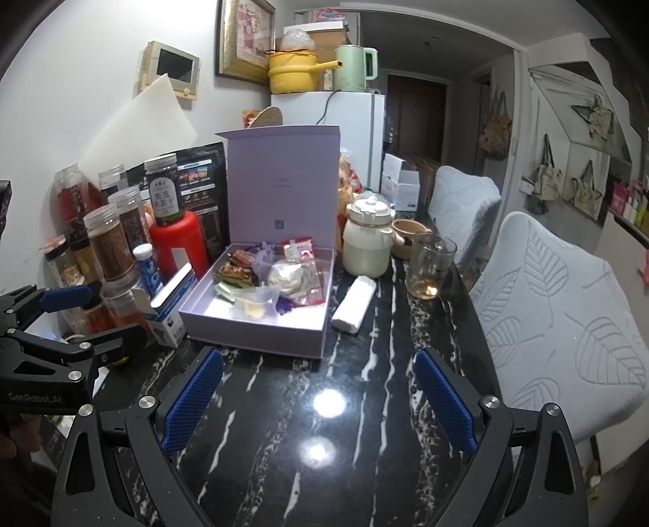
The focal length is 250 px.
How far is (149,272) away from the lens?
326mm

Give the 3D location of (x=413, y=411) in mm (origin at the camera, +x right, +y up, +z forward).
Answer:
(119, -170, 266)

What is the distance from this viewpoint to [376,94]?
2.727 ft

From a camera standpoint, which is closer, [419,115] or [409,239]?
[409,239]

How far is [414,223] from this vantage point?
1.877ft

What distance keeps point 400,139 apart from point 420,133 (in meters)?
0.328

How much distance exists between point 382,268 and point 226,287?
30.0cm

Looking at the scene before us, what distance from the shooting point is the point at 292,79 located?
814 millimetres

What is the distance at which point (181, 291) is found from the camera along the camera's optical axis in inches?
14.00

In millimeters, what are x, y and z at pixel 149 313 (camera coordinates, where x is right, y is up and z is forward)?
(-245, -54, 301)

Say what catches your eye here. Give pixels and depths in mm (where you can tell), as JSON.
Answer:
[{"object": "glass", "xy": [429, 266]}, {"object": "cream pot", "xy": [368, 243], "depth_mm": 445}, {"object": "white roll", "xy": [353, 304], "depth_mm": 409}]

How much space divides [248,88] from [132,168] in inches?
29.74

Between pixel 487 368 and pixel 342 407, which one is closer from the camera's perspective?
pixel 342 407

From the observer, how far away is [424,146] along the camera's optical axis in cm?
316.8

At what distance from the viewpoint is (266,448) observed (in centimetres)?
23.0

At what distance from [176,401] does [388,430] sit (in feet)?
0.850

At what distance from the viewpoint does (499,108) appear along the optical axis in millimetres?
1364

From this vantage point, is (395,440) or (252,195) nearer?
(395,440)
